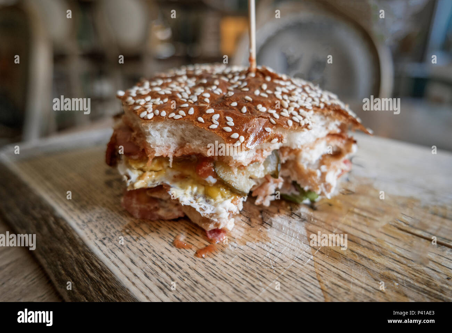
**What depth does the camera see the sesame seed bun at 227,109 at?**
Close to 13.8 centimetres.

